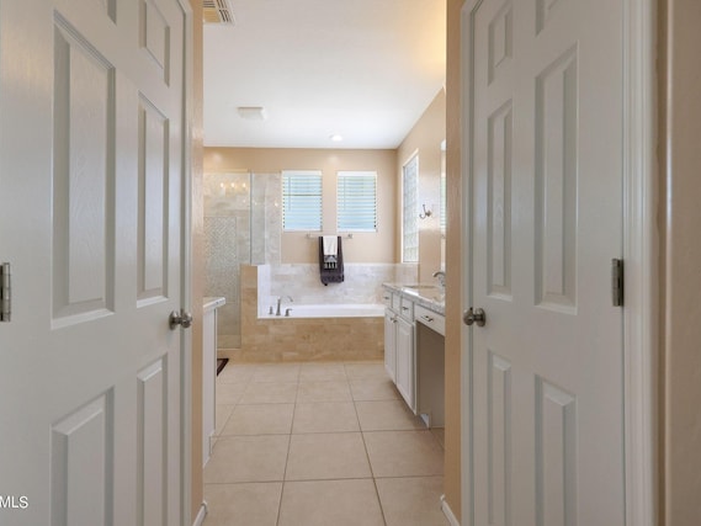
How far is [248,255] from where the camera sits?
4.51 meters

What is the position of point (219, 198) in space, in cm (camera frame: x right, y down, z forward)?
(-171, -84, 447)

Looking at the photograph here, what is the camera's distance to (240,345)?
12.9ft

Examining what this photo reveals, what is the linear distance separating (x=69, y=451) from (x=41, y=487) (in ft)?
0.23

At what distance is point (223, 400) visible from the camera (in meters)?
2.73

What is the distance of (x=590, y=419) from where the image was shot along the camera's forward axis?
73cm

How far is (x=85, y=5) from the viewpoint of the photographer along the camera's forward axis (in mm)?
668

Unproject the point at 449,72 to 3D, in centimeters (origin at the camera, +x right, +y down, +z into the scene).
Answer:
(41, -81, 150)

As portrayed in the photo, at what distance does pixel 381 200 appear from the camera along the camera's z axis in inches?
187

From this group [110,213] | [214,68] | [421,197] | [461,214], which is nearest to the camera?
[110,213]

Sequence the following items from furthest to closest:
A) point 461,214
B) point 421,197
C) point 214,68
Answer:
1. point 421,197
2. point 214,68
3. point 461,214

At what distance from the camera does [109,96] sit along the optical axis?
76cm

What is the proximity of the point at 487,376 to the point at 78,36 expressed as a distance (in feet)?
4.51

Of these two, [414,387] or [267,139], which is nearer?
[414,387]

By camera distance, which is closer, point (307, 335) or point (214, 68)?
point (214, 68)

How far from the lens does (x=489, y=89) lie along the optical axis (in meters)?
1.15

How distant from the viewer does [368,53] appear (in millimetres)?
2496

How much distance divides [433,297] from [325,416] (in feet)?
3.67

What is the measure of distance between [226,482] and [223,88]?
9.59ft

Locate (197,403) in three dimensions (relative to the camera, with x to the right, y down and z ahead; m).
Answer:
(-0.66, 0.60, 1.47)

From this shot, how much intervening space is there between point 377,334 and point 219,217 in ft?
8.19

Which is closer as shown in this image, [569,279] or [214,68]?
[569,279]

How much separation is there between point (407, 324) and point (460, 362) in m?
1.06
